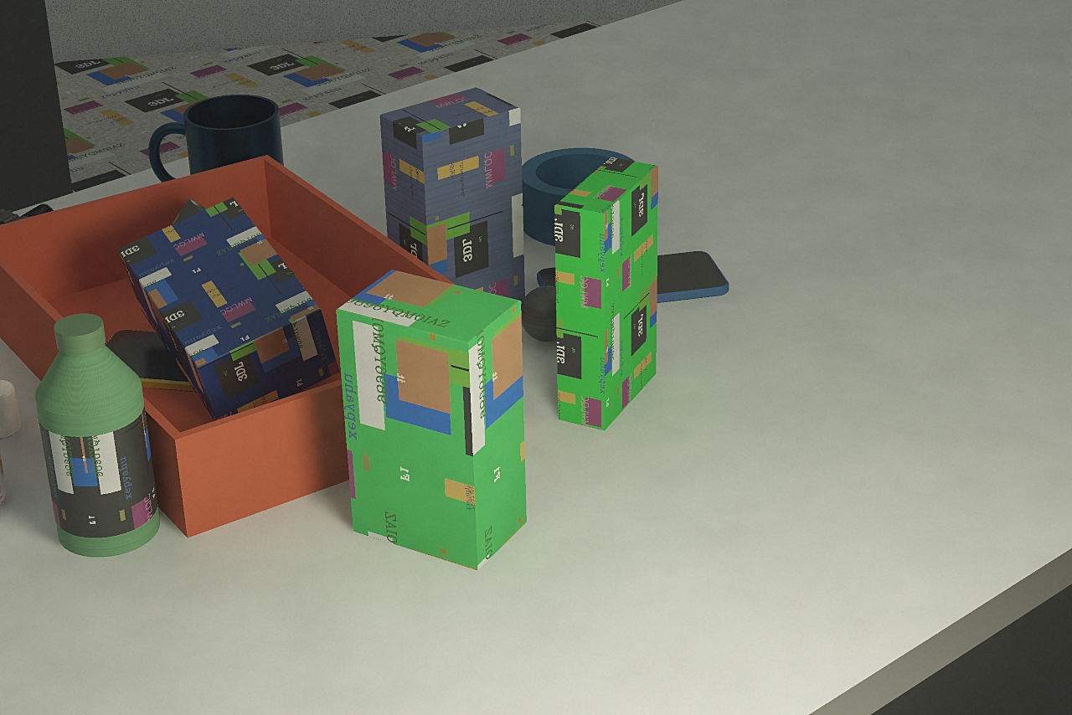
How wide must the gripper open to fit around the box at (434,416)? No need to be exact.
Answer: roughly 0.1 metres
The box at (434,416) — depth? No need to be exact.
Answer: roughly 1.2 metres
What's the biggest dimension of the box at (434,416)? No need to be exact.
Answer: roughly 0.2 metres
